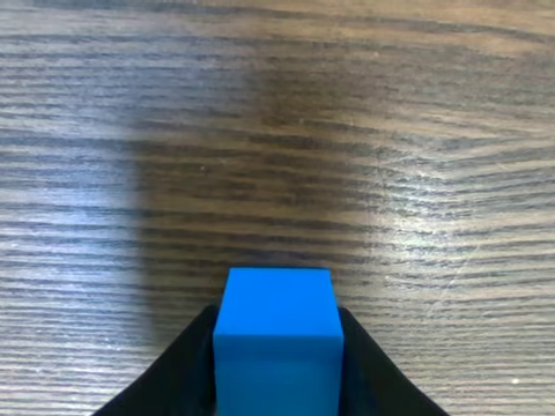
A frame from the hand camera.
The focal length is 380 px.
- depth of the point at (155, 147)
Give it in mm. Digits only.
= 87
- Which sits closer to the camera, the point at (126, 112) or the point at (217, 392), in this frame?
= point at (217, 392)
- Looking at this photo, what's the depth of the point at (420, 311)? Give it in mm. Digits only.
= 102
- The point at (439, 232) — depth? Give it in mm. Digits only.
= 94
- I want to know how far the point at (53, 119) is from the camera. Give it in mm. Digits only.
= 85
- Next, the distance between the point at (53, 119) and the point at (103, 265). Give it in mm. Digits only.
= 37
